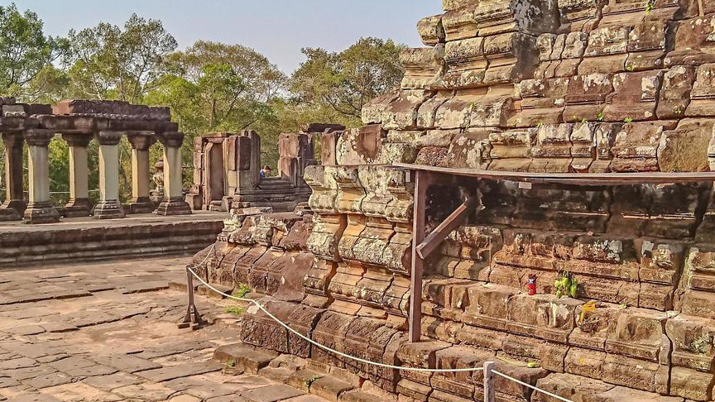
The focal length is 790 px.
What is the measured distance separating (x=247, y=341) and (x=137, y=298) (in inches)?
150

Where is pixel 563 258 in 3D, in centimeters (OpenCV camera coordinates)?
(136, 38, 537)

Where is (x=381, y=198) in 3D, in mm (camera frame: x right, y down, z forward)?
(176, -18, 6227)

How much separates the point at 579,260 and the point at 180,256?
11.6 m

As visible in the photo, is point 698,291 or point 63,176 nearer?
point 698,291

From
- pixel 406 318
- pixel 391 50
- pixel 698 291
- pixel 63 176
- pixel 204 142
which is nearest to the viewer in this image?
pixel 698 291

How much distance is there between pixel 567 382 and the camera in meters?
4.73

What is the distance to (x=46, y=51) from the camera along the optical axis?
30.7m

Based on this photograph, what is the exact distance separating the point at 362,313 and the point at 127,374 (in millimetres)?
2144

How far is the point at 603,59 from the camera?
5.94 metres

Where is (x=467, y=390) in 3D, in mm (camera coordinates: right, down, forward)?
(697, 1223, 5179)

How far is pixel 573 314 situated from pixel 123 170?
3582 cm

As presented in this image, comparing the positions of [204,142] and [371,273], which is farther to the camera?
[204,142]

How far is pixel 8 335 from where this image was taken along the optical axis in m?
8.26

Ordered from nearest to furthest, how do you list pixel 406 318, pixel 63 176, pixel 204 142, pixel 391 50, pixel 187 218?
pixel 406 318 < pixel 187 218 < pixel 204 142 < pixel 63 176 < pixel 391 50

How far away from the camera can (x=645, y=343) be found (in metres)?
4.66

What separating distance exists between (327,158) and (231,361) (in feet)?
33.3

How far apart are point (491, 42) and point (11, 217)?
14.4 metres

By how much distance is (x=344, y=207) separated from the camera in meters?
6.55

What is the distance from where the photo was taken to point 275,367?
6634 millimetres

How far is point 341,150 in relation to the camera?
7428 millimetres

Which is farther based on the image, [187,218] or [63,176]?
[63,176]

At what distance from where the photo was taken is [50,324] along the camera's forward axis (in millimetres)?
8773
